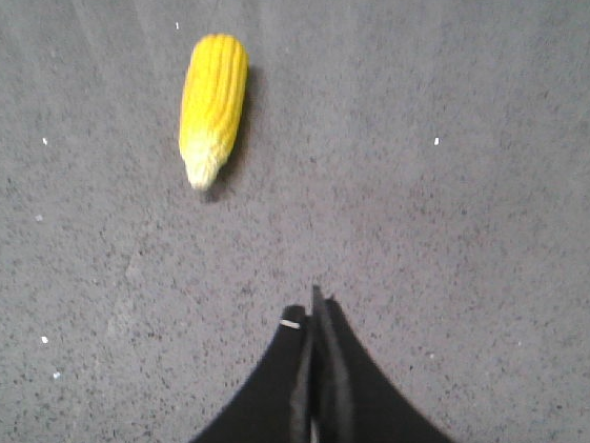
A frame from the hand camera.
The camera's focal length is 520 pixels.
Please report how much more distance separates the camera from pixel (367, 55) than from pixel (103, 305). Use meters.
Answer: 0.17 m
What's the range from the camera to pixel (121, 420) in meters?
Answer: 0.29 m
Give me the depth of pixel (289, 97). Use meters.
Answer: 0.47 m
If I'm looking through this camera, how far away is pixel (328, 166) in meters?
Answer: 0.41 m
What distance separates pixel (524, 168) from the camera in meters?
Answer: 0.40 m
